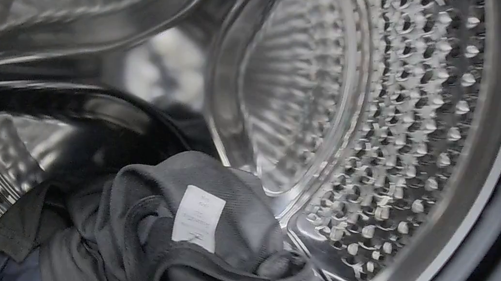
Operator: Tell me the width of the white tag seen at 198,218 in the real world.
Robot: Close to 21 mm.
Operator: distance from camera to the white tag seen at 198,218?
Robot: That's 123 mm.
